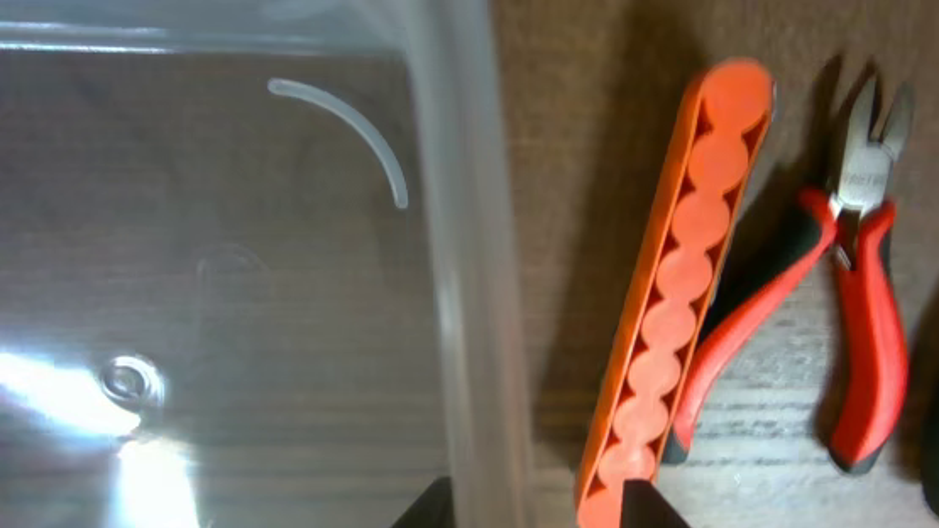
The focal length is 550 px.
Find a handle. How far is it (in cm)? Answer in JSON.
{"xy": [746, 303], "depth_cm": 13.8}
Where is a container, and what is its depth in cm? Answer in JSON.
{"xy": [261, 341], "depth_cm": 14.5}
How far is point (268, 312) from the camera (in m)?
0.142
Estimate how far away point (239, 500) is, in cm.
16.3
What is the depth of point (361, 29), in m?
0.119
